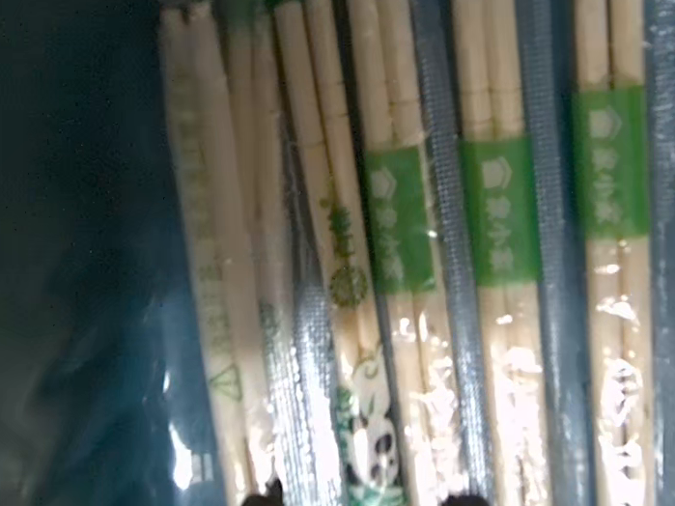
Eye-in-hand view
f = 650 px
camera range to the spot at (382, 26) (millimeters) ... 111
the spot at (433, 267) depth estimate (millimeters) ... 125
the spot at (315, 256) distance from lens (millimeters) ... 127
